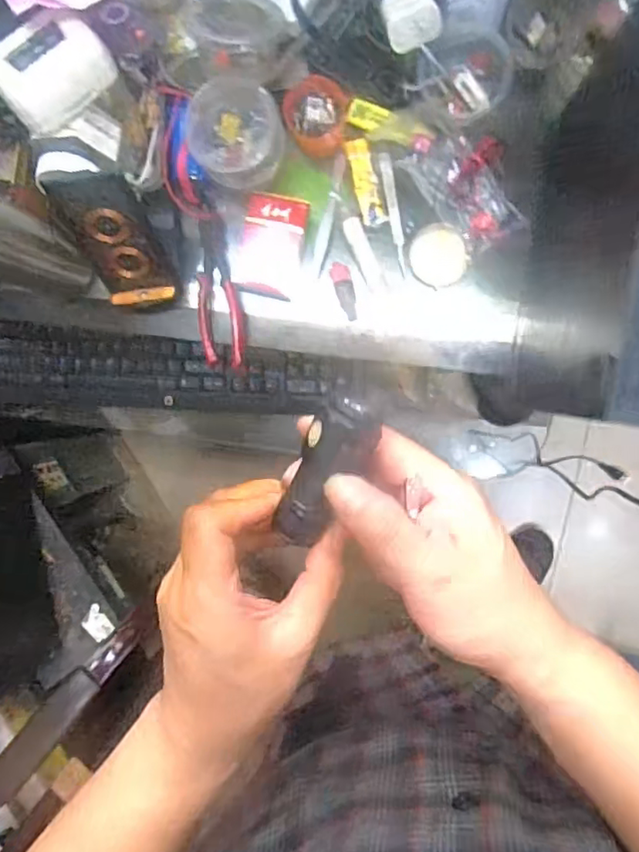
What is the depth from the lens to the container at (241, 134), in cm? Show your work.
Opposite edges: (237, 77), (237, 191)
Physical size parallel to the image plane ≈ 9.9 cm
Apparent size = 191 − 77 = 114 px
Focal length ≈ 600 px
Distance = focal length × physical size / apparent size = 600 × 9.9 / 114 = 52.1 cm
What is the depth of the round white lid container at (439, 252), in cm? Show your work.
Opposite edges: (439, 223), (439, 289)
Physical size parallel to the image plane ≈ 6.1 cm
Apparent size = 289 − 223 = 66 px
Distance = focal length × physical size / apparent size = 600 × 6.1 / 66 = 55.5 cm
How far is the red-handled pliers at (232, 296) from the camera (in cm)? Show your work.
Opposite edges: (216, 212), (216, 365)
Physical size parallel to the image plane ≈ 14.5 cm
Apparent size = 365 − 212 = 153 px
Distance = focal length × physical size / apparent size = 600 × 14.5 / 153 = 56.9 cm
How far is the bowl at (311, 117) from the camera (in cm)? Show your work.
Opposite edges: (317, 74), (317, 160)
Physical size parallel to the image plane ≈ 7.9 cm
Apparent size = 160 − 74 = 86 px
Distance = focal length × physical size / apparent size = 600 × 7.9 / 86 = 55.1 cm
